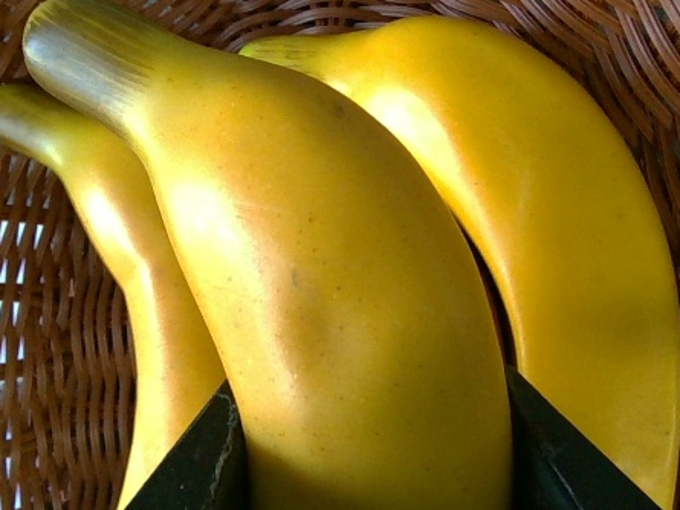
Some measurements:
the spot at column 194, row 11 camera distance: 17.0 centimetres
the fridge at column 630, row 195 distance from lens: not in this picture
the yellow banana at column 314, row 319 depth (from camera): 7.4 centimetres
camera depth of the spot at column 543, row 429: 8.2 centimetres
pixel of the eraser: not visible
